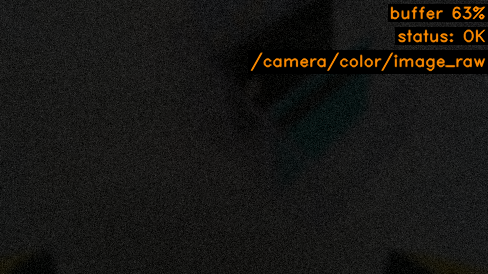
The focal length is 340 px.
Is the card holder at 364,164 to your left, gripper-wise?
No.
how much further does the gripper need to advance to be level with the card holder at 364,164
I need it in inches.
4 in.
